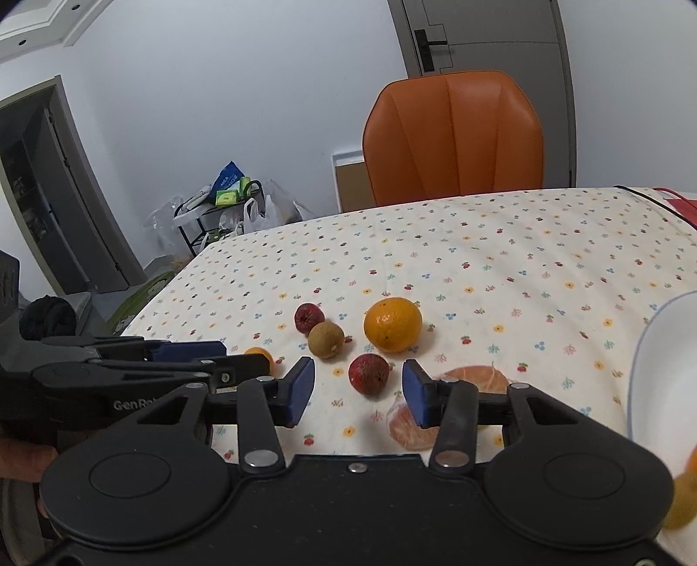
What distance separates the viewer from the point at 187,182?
1.99m

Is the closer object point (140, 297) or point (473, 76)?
point (473, 76)

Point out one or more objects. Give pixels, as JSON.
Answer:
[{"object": "white bowl", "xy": [658, 362]}]

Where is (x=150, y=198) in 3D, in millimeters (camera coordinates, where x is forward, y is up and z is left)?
(2109, 698, 1639)

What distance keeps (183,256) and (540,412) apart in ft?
8.48

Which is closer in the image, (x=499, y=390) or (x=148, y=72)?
(x=499, y=390)

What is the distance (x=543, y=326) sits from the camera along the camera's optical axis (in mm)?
204

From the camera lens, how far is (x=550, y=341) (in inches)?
7.59

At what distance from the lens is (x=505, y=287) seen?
0.806ft

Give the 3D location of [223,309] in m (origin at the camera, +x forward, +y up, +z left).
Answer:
(0.336, -0.024, 0.148)

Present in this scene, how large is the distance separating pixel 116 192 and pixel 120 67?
108.5cm

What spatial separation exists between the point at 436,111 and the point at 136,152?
88.44 inches

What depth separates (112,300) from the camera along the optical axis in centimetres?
239.8

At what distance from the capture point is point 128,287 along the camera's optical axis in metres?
2.46

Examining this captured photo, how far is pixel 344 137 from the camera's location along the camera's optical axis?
5.543 ft

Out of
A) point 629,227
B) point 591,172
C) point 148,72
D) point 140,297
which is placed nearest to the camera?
point 629,227

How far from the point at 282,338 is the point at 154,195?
2.48m

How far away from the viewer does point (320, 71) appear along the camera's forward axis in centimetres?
146.3
